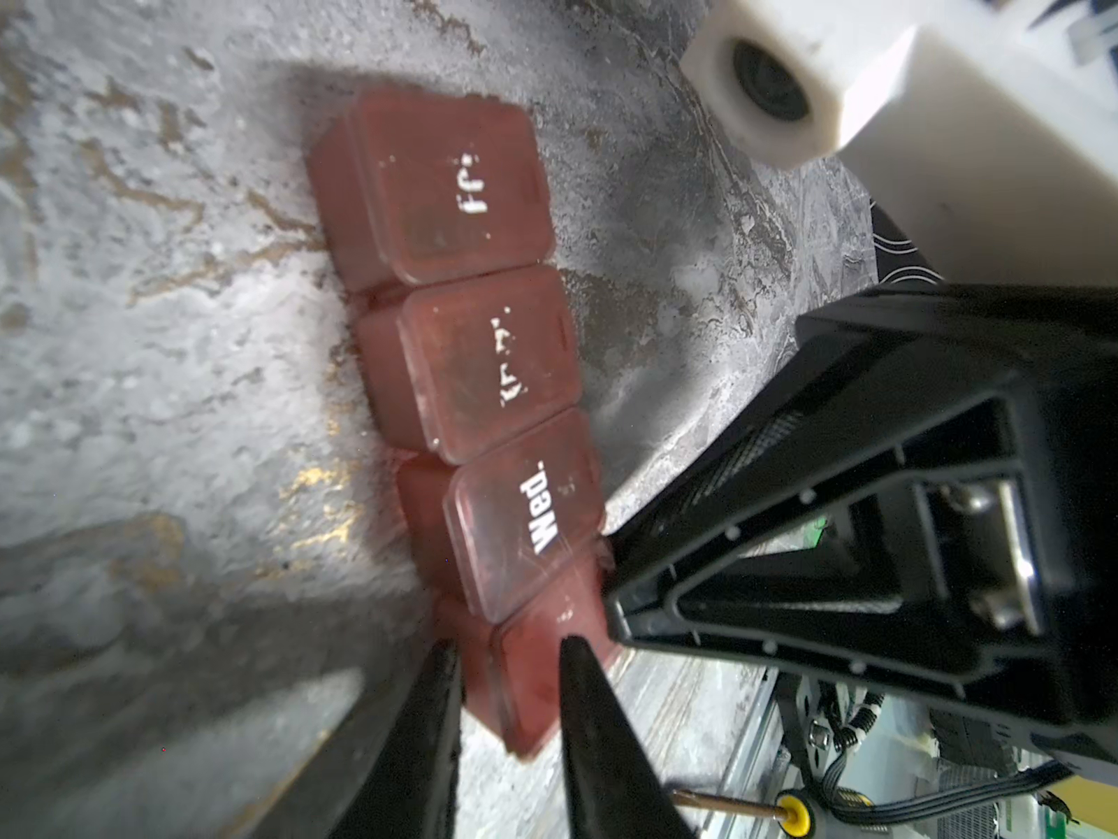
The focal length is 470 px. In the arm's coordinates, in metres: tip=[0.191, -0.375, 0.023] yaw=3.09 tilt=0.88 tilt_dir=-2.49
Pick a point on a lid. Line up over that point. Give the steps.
Lid: pixel (492, 362)
Where the gripper would land: (508, 665)
Gap right in the image ≈ -0.011 m
Gap up in the image ≈ 0.056 m
Image right, in the arm's axes = (cos(yaw), sin(yaw)) = (cos(3.09), sin(3.09)) = (-0.999, 0.052)
Image up, in the arm's axes = (-sin(yaw), cos(yaw)) = (-0.052, -0.999)
Move = gap right * image right + gap up * image up = -0.011 * (-0.999, 0.052) + 0.056 * (-0.052, -0.999) = (0.008, -0.057) m
Target = tip + move = (0.191, -0.375) + (0.008, -0.057) = (0.199, -0.432) m
Length of the move = sqrt(0.008^2 + (-0.057)^2) = 0.058 m
Already lined up (within 0.02 m)? 0.058 >= 0.02, so no
